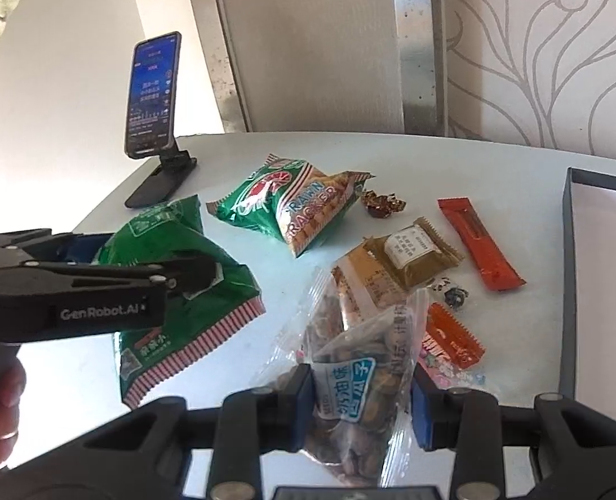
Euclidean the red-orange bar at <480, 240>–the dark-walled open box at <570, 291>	9.6 cm.
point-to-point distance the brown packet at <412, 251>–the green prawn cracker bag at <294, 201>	10.3 cm.
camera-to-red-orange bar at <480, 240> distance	33.0 cm.
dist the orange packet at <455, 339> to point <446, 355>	1.4 cm.
